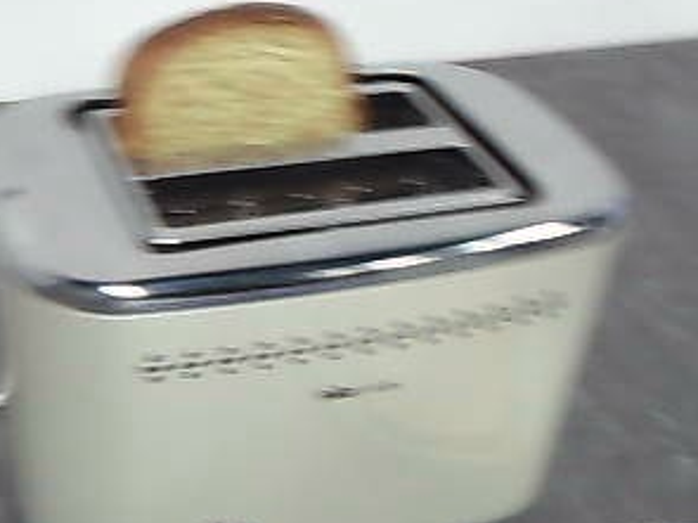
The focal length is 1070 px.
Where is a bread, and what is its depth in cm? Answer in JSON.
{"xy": [233, 84], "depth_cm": 43.4}
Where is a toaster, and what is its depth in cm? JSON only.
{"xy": [320, 351], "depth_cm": 39.1}
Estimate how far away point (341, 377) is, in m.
0.40
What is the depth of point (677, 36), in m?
1.03
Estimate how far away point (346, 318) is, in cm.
38.4
